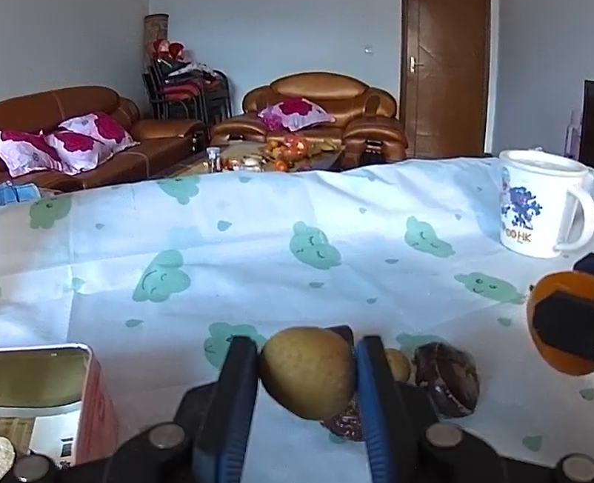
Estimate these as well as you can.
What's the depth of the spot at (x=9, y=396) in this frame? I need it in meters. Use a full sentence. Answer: From the viewpoint of this photo, the spot at (x=9, y=396) is 0.214 metres away.
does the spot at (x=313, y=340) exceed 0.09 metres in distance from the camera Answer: yes
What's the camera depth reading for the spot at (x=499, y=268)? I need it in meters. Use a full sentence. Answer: Judging by eye, the spot at (x=499, y=268) is 0.398 metres from the camera.
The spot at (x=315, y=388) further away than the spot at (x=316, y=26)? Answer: no
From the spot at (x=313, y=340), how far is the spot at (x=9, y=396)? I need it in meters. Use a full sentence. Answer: As the crow flies, the spot at (x=313, y=340) to the spot at (x=9, y=396) is 0.208 metres.
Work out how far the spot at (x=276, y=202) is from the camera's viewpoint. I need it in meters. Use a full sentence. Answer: Along the camera's viewing axis, the spot at (x=276, y=202) is 0.452 metres out.
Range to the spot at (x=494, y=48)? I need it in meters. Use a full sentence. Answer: Measured from the camera, the spot at (x=494, y=48) is 3.824 metres away.
